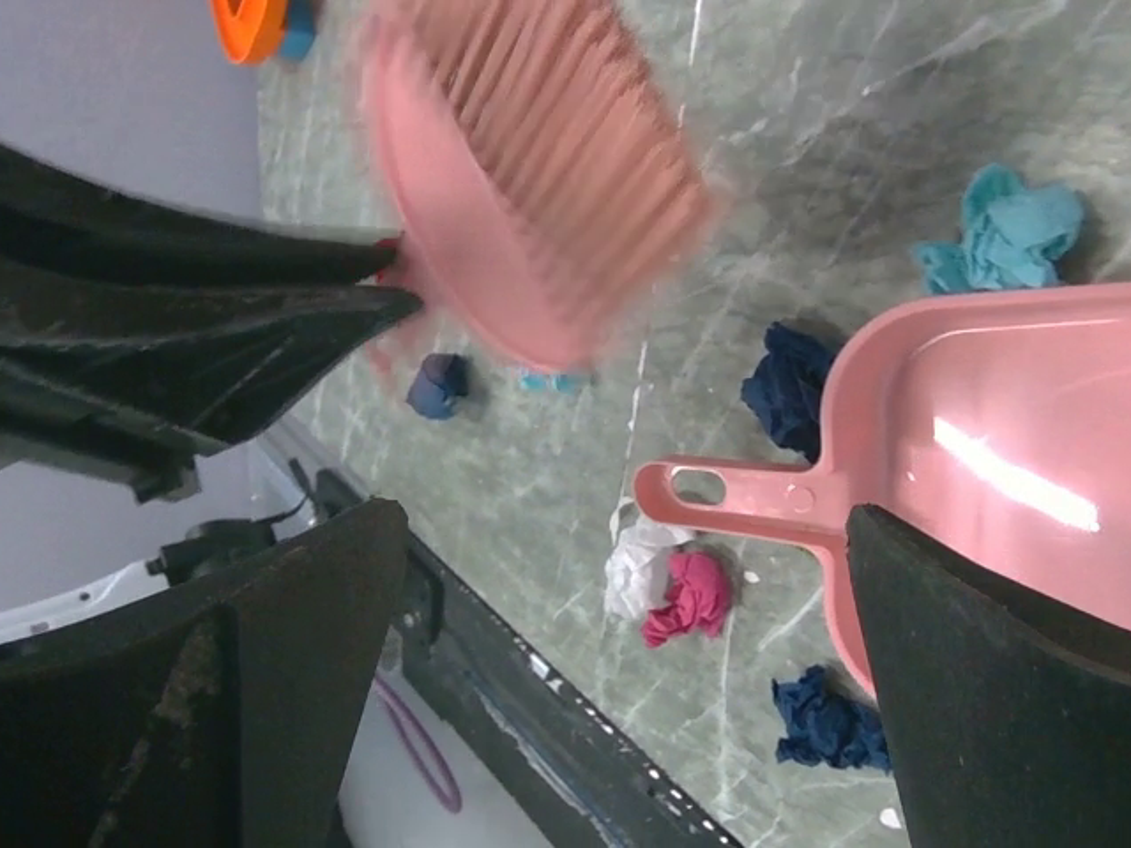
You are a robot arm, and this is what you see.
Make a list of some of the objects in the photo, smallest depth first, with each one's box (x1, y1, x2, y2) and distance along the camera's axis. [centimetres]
1. teal crumpled paper: [910, 164, 1085, 295], 20.7 cm
2. dark blue crumpled paper: [740, 323, 839, 463], 27.6 cm
3. dark blue crumpled paper: [772, 666, 891, 772], 29.1 cm
4. white crumpled paper: [604, 498, 696, 622], 35.3 cm
5. teal crumpled paper: [520, 371, 585, 394], 39.8 cm
6. dark blue crumpled paper: [406, 353, 470, 420], 44.6 cm

